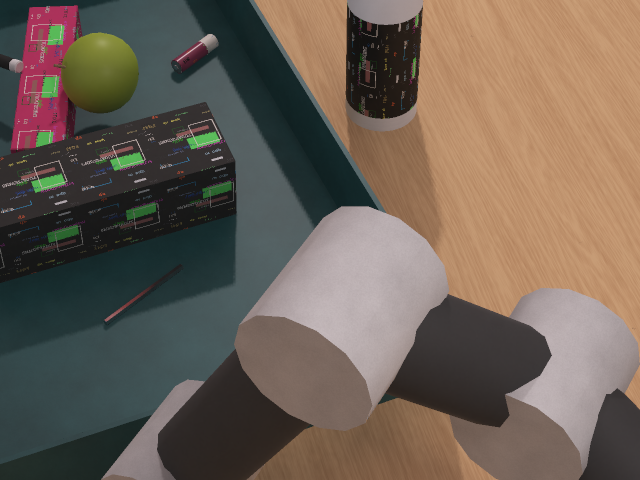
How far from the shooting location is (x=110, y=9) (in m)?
1.40

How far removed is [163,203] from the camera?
115.9 cm

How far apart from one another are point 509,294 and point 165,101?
14.54 inches

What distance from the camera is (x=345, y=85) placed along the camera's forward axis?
132.3 cm

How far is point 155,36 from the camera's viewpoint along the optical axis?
53.83 inches

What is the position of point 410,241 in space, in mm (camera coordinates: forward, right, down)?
(688, 43, 1)

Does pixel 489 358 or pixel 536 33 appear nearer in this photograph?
pixel 489 358

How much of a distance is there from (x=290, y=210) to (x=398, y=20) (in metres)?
0.18

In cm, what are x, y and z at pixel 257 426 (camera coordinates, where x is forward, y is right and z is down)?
(75.1, -3.2, 9.7)

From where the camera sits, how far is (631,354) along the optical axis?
759mm

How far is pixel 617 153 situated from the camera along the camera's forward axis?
4.133ft

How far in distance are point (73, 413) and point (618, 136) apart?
0.54m

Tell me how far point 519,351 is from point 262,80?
2.142 feet

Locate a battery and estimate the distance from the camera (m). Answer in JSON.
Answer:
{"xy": [194, 53], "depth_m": 1.330}

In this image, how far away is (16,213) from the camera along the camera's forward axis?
1.11 m

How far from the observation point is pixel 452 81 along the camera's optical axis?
52.21 inches

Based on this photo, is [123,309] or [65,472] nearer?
[65,472]
